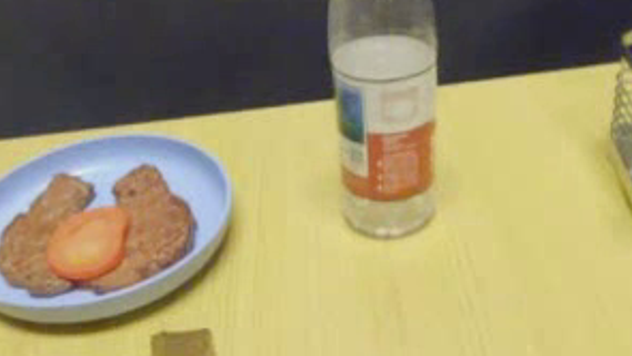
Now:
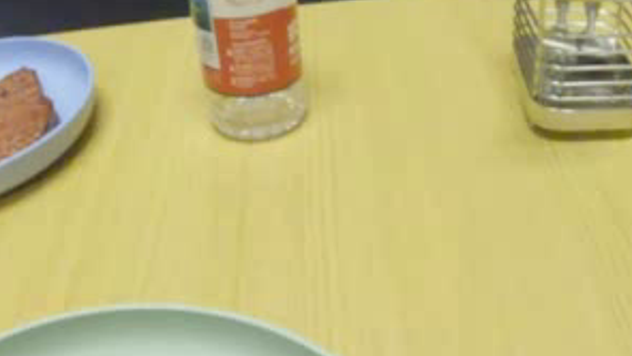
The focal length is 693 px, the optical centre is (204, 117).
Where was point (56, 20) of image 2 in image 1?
[149, 106]
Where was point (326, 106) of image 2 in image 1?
[450, 201]
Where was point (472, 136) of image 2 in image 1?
[585, 224]
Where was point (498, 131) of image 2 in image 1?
[605, 218]
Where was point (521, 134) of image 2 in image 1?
[626, 219]
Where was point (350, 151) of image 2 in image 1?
[482, 244]
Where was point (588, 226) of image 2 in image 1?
out of view
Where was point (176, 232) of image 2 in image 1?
[342, 331]
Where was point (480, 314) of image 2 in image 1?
out of view
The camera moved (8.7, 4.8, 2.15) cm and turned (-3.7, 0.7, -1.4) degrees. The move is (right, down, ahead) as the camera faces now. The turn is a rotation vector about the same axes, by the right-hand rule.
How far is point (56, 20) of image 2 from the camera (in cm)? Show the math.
In image 1: (149, 106)
Lens distortion: too large to triangulate
Estimated depth ~ 75.1 cm
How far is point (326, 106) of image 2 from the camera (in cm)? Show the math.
In image 1: (450, 201)
Lens distortion: too large to triangulate
Estimated depth ~ 45.1 cm
